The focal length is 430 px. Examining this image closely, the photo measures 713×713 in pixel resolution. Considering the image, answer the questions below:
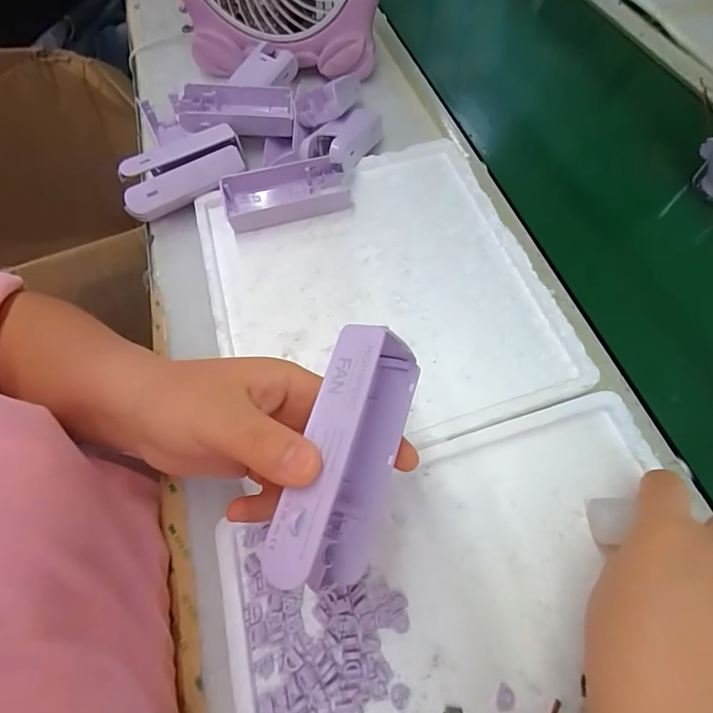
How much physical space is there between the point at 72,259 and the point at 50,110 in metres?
0.419

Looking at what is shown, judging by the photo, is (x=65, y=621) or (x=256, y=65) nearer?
(x=65, y=621)

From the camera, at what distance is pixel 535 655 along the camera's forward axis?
23.5cm

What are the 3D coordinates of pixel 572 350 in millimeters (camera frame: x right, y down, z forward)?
(157, -5, 300)

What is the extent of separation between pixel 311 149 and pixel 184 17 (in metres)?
0.401

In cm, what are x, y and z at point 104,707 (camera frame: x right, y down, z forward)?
(-9.4, 13.1, 17.6)

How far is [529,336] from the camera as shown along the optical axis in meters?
0.313

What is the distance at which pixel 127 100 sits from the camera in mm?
758

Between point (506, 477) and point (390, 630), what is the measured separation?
0.109 meters

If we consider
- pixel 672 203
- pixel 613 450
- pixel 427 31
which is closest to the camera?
pixel 613 450

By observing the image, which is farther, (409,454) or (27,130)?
(27,130)

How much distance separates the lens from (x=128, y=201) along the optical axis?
36.3 cm

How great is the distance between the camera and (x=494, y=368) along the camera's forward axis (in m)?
0.303

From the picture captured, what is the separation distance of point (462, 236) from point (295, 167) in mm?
160

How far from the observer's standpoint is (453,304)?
1.087ft

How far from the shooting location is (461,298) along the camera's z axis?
0.333m

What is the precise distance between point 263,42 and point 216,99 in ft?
0.347

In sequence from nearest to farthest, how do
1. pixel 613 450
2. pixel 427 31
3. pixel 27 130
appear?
pixel 613 450 < pixel 27 130 < pixel 427 31

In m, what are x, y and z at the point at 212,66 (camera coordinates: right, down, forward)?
(-0.170, -0.346, 0.491)

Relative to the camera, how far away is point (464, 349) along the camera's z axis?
0.312m

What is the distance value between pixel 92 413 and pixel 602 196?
1.772 ft

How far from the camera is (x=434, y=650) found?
0.240 m

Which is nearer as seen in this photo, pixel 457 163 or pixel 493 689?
pixel 493 689
